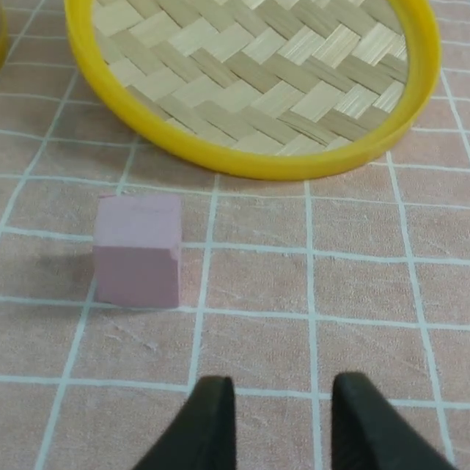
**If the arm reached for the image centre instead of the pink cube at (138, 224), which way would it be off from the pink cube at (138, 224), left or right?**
right

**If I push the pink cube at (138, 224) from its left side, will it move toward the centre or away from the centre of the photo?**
toward the centre

